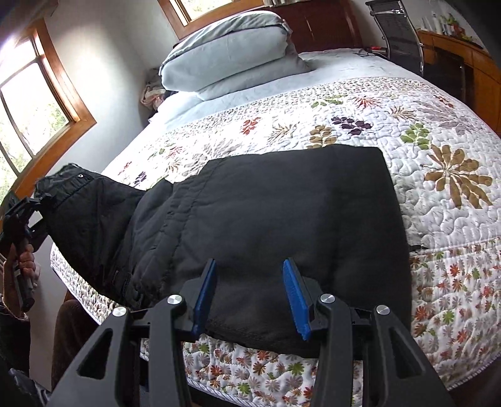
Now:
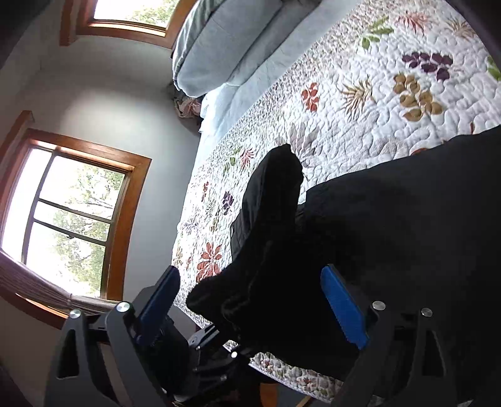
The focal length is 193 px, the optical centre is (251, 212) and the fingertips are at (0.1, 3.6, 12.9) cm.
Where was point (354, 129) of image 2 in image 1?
[266, 149]
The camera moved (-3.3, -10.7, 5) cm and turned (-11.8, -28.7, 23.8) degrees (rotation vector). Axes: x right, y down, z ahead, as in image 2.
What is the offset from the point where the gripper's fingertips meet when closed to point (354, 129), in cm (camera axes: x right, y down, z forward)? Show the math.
Same point in image 1: (266, 149)
Lens distortion: too large to triangulate
Depth ≈ 25.4 cm
Right of the camera ≈ 16.5 cm
Down from the camera ≈ -13.2 cm
Offset = (right, down, depth) − fingertips = (16.5, -13.2, 25.4) − (0.1, 3.6, 12.9) = (16.4, -16.8, 12.5) cm
Between the fingers? no
